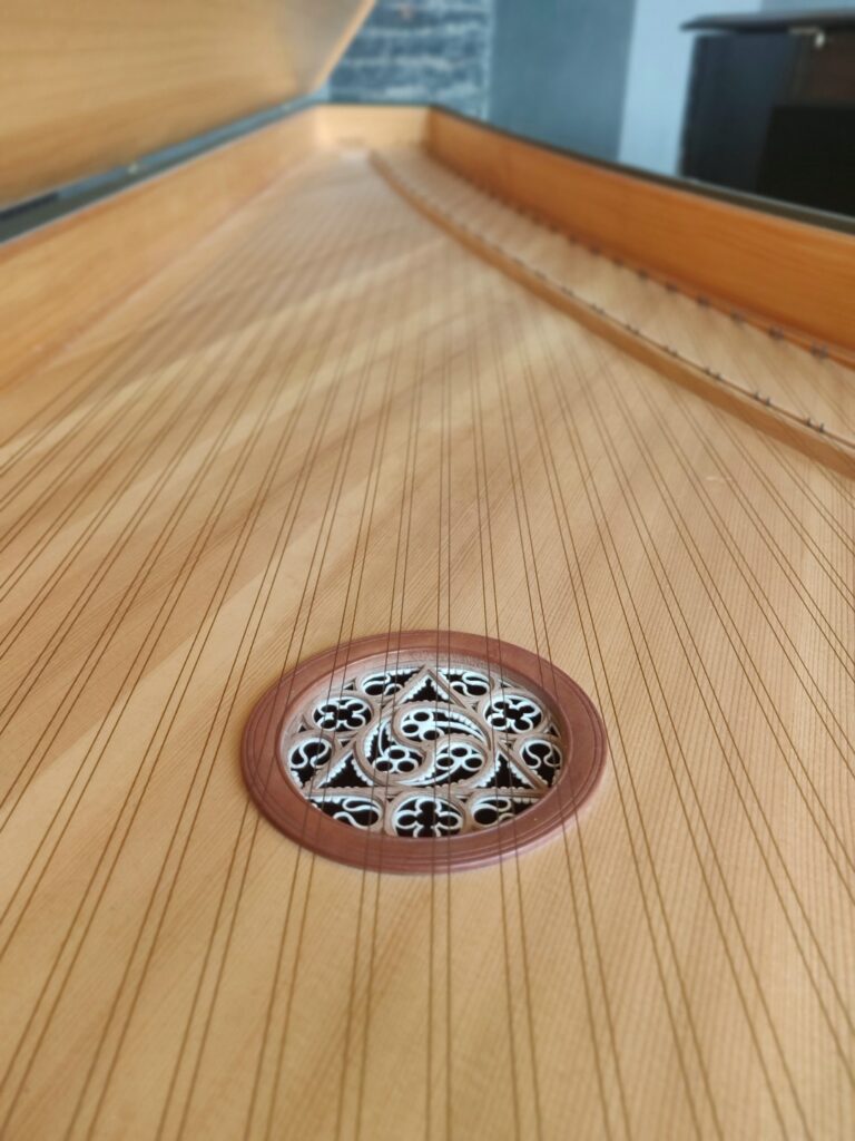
**length the inlaid circle around rosette at (423, 751) please
[cm] Roughly is fine. Reply in plain English.**
Measured end to end, the inlaid circle around rosette at (423, 751) is approximately 9 centimetres.

**Quick one: depth of the inlaid circle around rosette at (423, 751)? [cm] Roughly is fine. Reply in plain English.**
Seen from the camera, the inlaid circle around rosette at (423, 751) lies at a depth of 34 centimetres.

